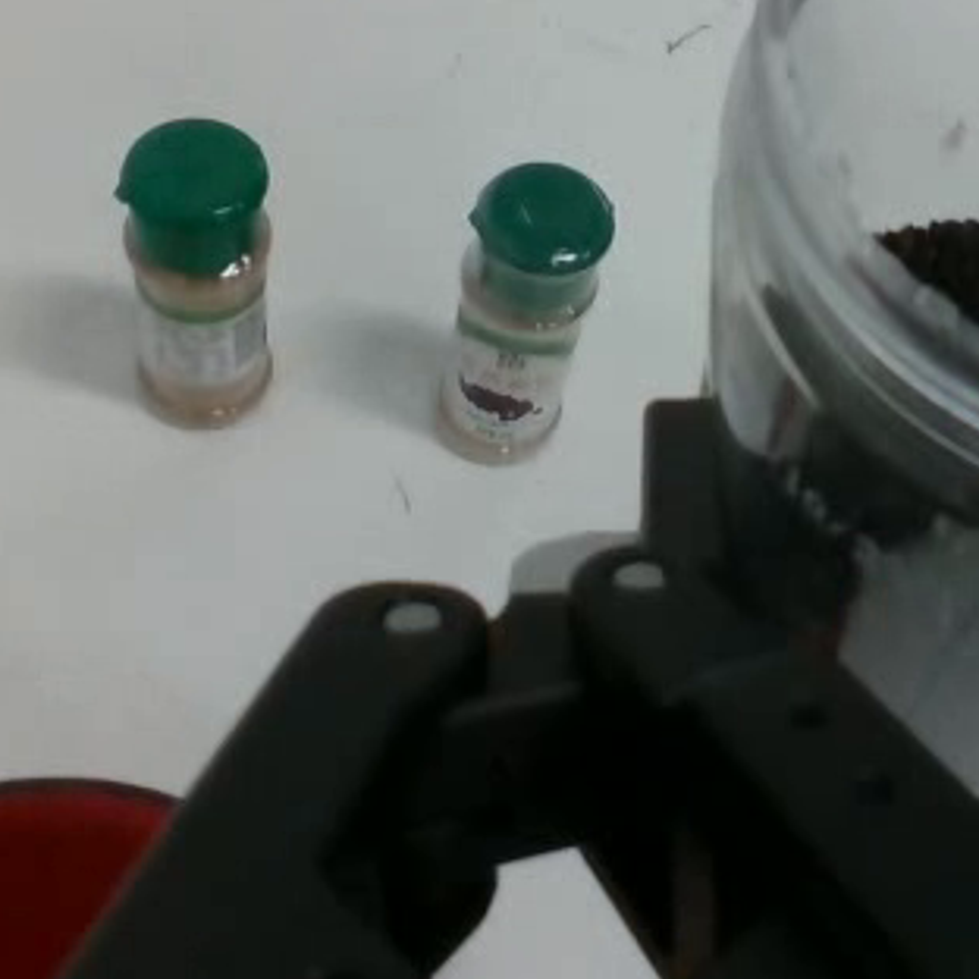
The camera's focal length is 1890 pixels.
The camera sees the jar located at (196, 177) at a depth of 48.3cm.
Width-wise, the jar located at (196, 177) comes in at 3.3cm.
